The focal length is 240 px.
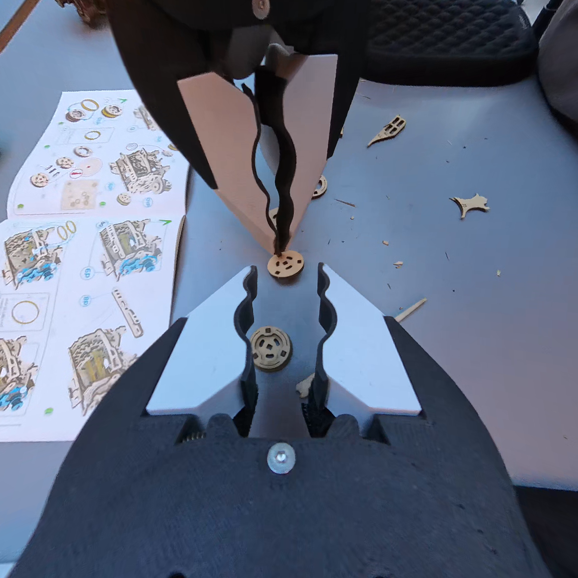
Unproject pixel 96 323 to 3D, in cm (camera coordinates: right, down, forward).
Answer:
(-12.9, 2.3, 16.2)

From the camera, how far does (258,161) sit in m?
0.209

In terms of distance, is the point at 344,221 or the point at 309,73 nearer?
the point at 309,73

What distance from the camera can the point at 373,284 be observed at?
0.169m

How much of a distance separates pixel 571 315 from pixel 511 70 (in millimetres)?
231

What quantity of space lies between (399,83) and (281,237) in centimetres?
21.7

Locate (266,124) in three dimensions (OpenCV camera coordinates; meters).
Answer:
(-0.011, -0.083, 0.123)

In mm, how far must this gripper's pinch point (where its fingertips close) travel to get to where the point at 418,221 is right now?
112

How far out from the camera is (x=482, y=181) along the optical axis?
0.197 metres

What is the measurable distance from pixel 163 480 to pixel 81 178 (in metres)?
0.248

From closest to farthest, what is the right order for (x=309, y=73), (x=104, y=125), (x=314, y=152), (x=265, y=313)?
1. (x=309, y=73)
2. (x=314, y=152)
3. (x=265, y=313)
4. (x=104, y=125)

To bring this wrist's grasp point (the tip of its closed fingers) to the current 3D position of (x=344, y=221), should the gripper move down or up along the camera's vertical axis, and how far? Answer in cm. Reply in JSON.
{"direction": "up", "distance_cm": 3.8}

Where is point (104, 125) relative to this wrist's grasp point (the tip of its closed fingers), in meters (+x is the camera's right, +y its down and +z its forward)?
(-0.171, -0.138, 0.073)

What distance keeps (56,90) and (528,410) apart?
47.4cm

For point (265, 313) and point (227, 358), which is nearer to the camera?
point (227, 358)

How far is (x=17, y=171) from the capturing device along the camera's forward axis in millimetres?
209

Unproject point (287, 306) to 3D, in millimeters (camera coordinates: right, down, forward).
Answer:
(-1, 12, 165)

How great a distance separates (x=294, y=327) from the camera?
16.0cm

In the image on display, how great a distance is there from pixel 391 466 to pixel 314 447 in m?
0.015

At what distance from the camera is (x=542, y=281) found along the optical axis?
167 mm

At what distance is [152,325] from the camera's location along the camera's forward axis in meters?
0.161

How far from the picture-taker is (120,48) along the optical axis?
7.4cm

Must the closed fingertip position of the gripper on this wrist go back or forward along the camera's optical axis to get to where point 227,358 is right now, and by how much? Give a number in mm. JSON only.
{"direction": "back", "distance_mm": 76}

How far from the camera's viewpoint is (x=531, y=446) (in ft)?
0.442

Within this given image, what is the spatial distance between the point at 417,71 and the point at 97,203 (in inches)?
12.10

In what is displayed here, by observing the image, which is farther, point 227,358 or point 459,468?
point 227,358

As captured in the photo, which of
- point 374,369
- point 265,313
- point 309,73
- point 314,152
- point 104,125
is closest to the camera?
point 374,369
